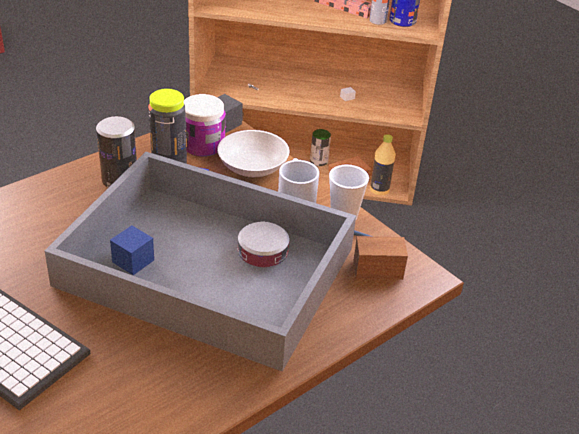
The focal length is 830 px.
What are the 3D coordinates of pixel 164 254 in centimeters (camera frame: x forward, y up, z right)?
(137.7, -6.2, -20.8)

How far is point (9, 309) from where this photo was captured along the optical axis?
4.068ft

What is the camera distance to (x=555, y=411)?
85.55 inches

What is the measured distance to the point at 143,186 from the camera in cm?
148.5

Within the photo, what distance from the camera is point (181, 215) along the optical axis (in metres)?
1.457

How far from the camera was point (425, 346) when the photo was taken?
2327 millimetres

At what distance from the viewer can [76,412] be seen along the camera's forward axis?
112.2cm

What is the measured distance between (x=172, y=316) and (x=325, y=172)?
1.748 meters

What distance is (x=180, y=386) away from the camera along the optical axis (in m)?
1.167

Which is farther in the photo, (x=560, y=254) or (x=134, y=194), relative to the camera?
(x=560, y=254)

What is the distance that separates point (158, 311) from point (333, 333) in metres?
0.267

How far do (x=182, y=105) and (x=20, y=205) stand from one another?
0.334 metres

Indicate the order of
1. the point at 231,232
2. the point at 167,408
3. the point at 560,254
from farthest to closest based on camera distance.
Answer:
the point at 560,254, the point at 231,232, the point at 167,408

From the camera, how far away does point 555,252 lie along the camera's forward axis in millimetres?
2681

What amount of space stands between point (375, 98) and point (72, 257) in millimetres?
1681

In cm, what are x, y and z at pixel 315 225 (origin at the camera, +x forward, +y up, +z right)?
(140.3, -1.4, 4.5)

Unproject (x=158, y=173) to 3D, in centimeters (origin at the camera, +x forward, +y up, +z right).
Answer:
(148.1, 7.7, -23.5)

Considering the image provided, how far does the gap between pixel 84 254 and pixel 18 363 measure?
0.800ft

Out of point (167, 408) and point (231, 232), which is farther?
point (231, 232)

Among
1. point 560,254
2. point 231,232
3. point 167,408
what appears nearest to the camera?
point 167,408

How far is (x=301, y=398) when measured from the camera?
2.159m

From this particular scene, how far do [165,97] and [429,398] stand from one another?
1150 mm
